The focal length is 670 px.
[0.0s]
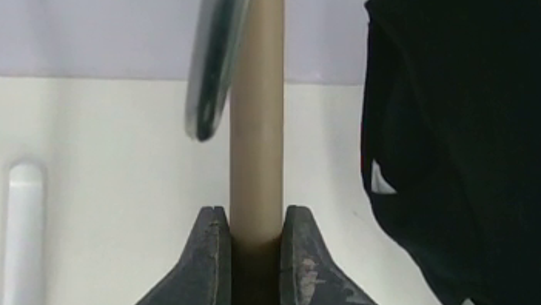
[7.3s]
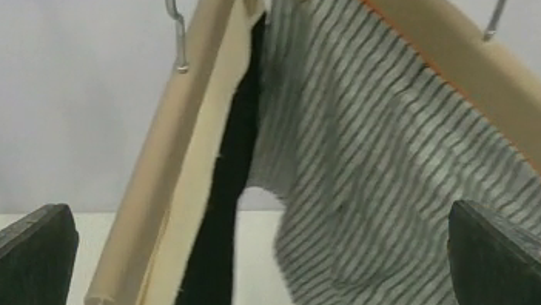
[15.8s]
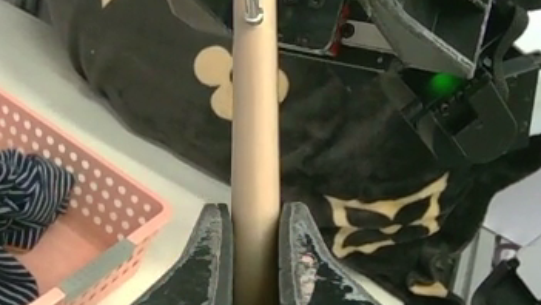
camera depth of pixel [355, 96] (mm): 654
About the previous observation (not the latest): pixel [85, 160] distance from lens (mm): 711
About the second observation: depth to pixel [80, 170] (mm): 722
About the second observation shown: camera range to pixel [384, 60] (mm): 290
